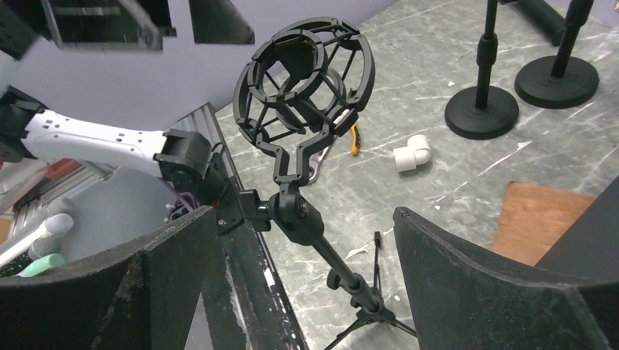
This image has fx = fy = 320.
> Would the wooden board at column 542, row 209 be left of centre in a horizontally flipped copy of this image?
(A) no (B) yes
(B)
> Turning the camera which way, left or right, would succeed in moving the wooden board at column 542, row 209 toward the centre of the frame?
(A) right (B) left
(A)
